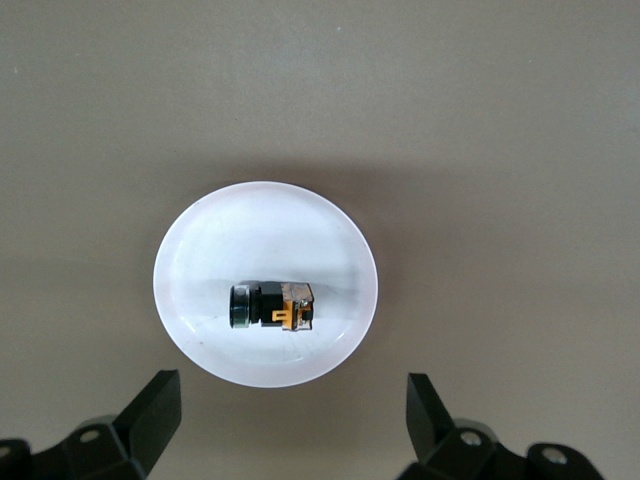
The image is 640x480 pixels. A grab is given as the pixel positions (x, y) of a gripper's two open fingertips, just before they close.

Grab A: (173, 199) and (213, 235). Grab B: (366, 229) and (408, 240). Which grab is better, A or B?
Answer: A

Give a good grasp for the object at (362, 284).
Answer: [[341, 304], [380, 314]]

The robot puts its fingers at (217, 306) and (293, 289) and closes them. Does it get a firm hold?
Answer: No

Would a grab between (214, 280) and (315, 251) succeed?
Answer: No

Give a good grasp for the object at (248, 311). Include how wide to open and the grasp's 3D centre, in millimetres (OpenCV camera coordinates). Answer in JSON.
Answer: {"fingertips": [[276, 336], [278, 260]], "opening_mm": 72, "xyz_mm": [-39, 50, 333]}

